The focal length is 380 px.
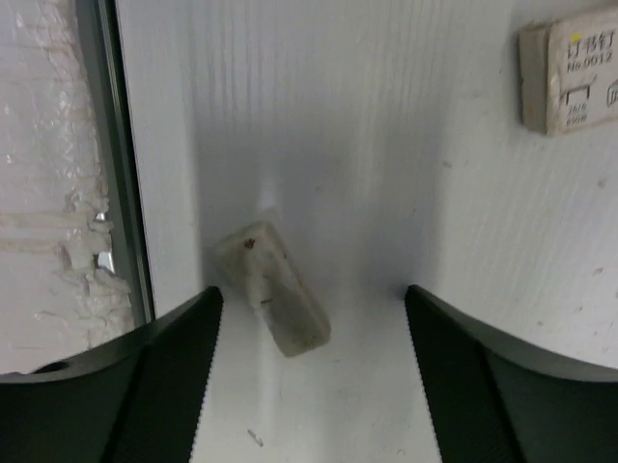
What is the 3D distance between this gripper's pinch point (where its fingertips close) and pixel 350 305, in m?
0.018

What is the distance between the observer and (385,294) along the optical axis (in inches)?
5.92

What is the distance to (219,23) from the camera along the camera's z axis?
11.1 cm

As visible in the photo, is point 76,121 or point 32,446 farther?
point 76,121

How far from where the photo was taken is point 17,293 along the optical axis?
142mm

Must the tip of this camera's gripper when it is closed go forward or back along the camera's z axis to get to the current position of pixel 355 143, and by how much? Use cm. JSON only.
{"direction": "back", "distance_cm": 2.4}

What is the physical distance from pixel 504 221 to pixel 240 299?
104 millimetres

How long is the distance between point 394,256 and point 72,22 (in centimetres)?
12.5

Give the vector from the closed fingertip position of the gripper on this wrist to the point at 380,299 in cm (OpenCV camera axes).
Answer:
(2.7, 0.7, 0.2)

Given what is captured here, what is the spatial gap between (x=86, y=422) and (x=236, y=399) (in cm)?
12.2

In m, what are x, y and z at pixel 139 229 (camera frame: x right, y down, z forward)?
(-0.065, -0.003, 0.139)

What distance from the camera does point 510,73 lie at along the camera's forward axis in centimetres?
11.6

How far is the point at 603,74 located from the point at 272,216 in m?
0.107

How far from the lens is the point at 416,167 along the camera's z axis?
0.129 metres

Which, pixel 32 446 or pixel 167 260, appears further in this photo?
pixel 167 260

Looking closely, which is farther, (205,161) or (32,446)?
(205,161)

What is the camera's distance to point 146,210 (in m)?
0.135

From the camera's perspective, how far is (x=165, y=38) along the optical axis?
0.113 meters

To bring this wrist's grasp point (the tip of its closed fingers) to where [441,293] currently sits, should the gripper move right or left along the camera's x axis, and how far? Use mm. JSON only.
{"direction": "right", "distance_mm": 51}

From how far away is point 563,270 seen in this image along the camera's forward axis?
14.6 centimetres

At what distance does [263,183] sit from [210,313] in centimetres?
4.9

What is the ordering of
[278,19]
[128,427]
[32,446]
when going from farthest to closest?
[278,19], [128,427], [32,446]

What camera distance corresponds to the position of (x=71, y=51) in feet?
0.357

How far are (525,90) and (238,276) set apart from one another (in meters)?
0.111

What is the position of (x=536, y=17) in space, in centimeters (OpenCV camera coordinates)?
(6.4, -6.4, 11.0)

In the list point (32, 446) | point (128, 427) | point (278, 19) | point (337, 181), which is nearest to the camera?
point (32, 446)

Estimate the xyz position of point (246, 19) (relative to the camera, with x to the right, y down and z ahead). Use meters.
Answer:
(-0.021, -0.064, 0.111)
